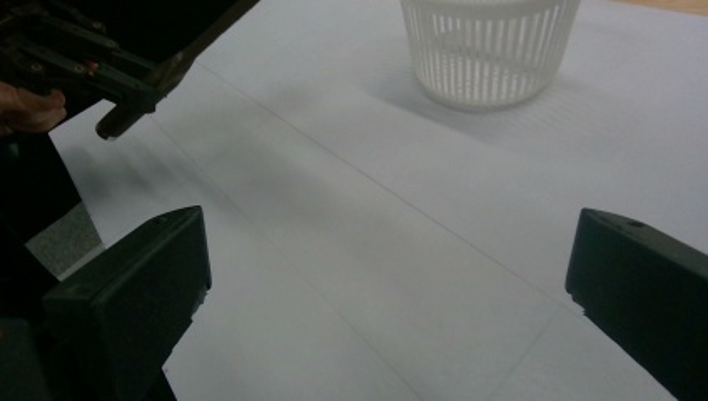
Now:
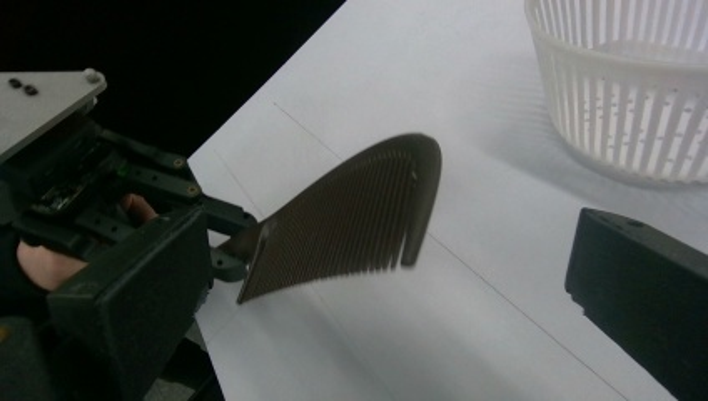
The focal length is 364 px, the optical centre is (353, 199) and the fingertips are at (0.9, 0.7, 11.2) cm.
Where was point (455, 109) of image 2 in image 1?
[350, 68]
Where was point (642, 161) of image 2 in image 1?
[477, 95]
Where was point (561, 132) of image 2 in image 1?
[422, 80]
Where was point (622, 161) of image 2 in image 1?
[461, 96]
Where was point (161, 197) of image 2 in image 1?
[83, 50]
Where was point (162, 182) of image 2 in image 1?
[83, 34]
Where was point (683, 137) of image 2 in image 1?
[508, 76]
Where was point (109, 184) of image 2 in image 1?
[33, 26]
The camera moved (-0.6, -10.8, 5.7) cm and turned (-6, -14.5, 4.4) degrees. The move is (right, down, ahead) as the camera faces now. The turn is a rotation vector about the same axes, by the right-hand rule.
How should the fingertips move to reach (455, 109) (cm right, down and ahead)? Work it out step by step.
In image 1: (350, 68)
Lens distortion: small
With the camera's turn undone = (350, 68) rotated by (6, 14.5, -4.4) degrees = (433, 16)
Parallax in y = 16 - 109 = -93 px
Pixels from centre = 16 - 199 = -183 px
Depth = (focal length * move down - pixels from centre * move ahead) / parallax = (364 * (-10.8) - (-183) * 5.7) / (-93) = (-3931.2 - (-1043.1)) / (-93) = -2888.1 / (-93) = 31.1 cm
Right of the camera = (x - centre x) * depth / focal length = (455 - 353) * 31.1 / 364 = 8.7 cm
Down from the camera = (y - centre y) * depth / focal length = (109 - 199) * 31.1 / 364 = -7.7 cm
From the fingertips = (right, down, depth) - fingertips = (8.7, -7.7, 31.1) - (0.9, 0.7, 11.2) = (7.8, -8.4, 19.9) cm
If I closed now, would that point be between the fingertips? no
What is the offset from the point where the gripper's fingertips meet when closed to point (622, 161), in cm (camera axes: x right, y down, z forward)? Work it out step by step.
In image 1: (461, 96)
Lens distortion: small
With the camera's turn undone = (461, 96) rotated by (6, 14.5, -4.4) degrees = (567, 25)
Parallax in y = 25 - 161 = -136 px
Pixels from centre = 25 - 199 = -174 px
Depth = (focal length * move down - pixels from centre * move ahead) / parallax = (364 * (-10.8) - (-174) * 5.7) / (-136) = (-3931.2 - (-991.8)) / (-136) = -2939.4 / (-136) = 21.6 cm
Right of the camera = (x - centre x) * depth / focal length = (622 - 353) * 21.6 / 364 = 16.0 cm
Down from the camera = (y - centre y) * depth / focal length = (161 - 199) * 21.6 / 364 = -2.3 cm
From the fingertips = (right, down, depth) - fingertips = (16.0, -2.3, 21.6) - (0.9, 0.7, 11.2) = (15.1, -3.0, 10.4) cm
If I closed now, would that point be between the fingertips? no
